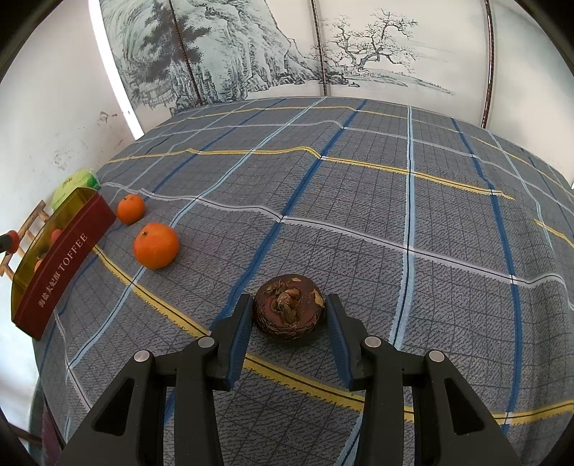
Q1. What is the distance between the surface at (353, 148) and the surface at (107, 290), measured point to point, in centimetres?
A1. ~32.0 cm

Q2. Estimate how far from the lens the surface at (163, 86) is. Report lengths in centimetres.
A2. ~66.2 cm

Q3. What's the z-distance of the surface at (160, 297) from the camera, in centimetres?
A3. ~14.7 cm

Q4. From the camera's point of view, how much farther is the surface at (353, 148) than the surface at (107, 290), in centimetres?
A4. ~9.3 cm

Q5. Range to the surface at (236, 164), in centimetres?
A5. ~26.2 cm

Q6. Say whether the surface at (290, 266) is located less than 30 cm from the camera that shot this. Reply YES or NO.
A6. YES

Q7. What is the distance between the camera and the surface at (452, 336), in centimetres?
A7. ~9.7 cm

